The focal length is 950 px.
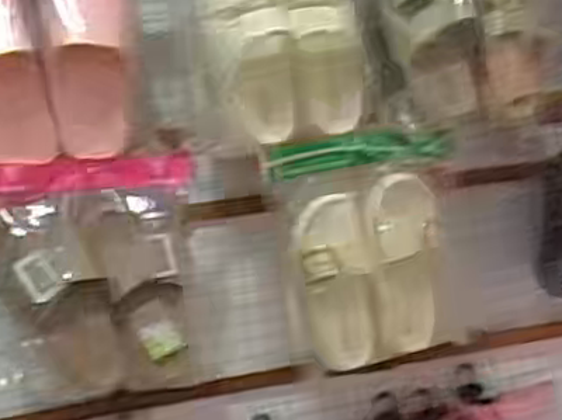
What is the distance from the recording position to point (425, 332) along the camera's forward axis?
4.160ft

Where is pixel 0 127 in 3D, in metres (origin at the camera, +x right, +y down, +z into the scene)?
(-0.343, -0.101, 1.174)

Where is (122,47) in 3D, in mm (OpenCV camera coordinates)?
(-200, -206, 1216)

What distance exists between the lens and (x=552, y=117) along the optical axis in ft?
4.50

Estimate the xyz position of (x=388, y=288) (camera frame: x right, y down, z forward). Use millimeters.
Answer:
(145, 106, 1267)

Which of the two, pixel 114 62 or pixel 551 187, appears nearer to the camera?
pixel 114 62

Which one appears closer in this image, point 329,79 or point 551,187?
point 329,79

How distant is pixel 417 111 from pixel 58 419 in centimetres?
67.7

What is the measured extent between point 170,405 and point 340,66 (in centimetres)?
58.5

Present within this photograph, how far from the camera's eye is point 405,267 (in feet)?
4.16

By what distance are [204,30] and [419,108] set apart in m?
0.31

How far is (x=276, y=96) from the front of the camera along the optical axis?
4.002 ft

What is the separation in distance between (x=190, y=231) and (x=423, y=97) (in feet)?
1.34

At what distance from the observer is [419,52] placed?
1.27 m

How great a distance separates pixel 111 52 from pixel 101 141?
11.2cm

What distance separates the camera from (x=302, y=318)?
1.28m

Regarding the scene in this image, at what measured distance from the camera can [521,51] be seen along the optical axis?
133.5cm

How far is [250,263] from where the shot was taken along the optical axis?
1.45 m

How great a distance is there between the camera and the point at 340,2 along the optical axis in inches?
48.07

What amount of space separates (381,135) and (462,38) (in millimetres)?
171
